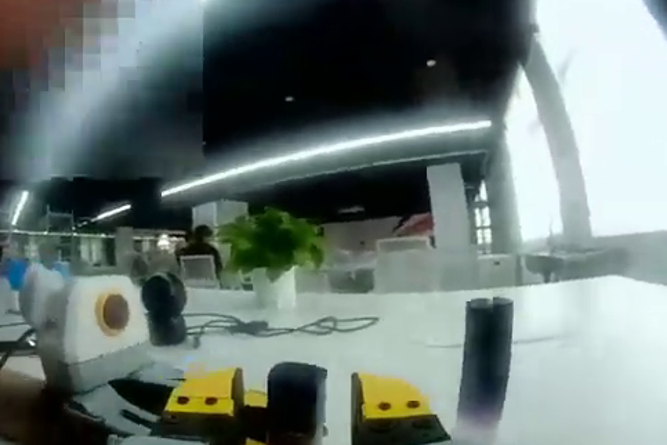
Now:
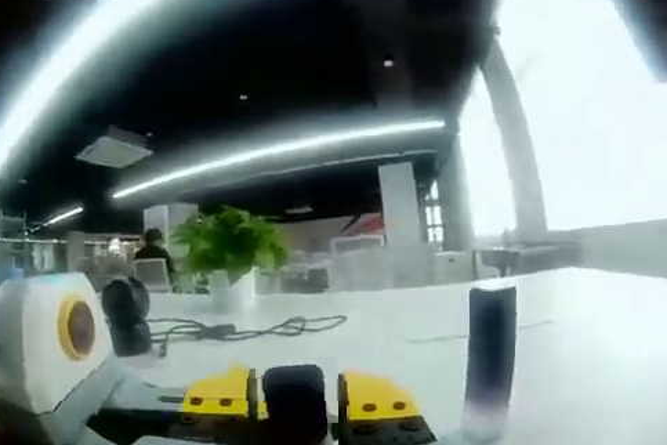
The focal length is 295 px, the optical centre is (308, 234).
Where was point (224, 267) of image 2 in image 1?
[266, 265]
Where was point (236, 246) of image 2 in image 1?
[277, 246]
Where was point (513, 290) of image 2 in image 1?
[508, 306]
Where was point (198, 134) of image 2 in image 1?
[245, 134]
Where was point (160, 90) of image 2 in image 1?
[206, 92]
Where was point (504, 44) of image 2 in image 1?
[544, 42]
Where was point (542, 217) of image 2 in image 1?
[586, 222]
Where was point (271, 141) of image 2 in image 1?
[318, 141]
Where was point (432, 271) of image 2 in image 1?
[477, 274]
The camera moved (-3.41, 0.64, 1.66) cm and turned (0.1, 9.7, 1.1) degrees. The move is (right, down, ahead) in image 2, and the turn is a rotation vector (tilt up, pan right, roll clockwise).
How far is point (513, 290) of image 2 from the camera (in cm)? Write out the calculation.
Match in image 1: (508, 306)
Lens distortion: too large to triangulate
Estimated depth ≈ 16.8 cm
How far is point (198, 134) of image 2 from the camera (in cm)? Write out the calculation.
Match in image 1: (245, 134)
Lens distortion: too large to triangulate
Estimated depth ≈ 369.7 cm
